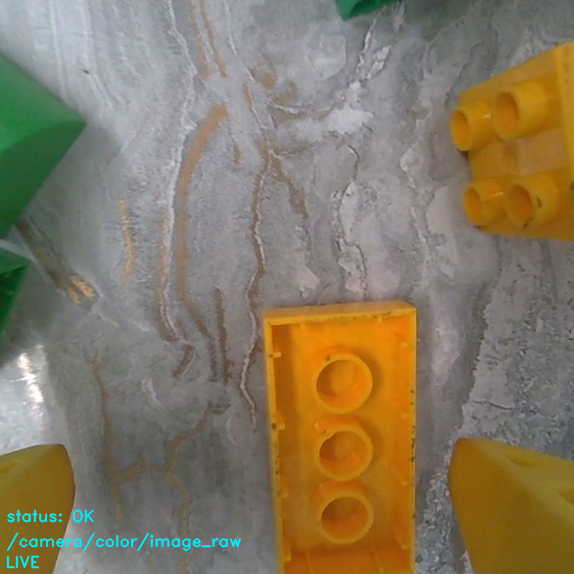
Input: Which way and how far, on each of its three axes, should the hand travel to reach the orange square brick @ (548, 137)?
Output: Shift 4.8 cm right, 6.1 cm up and 1.1 cm forward.
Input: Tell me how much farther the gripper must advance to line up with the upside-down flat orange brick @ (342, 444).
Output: Something like 0.9 cm.
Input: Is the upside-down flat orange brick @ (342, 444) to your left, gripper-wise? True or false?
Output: false
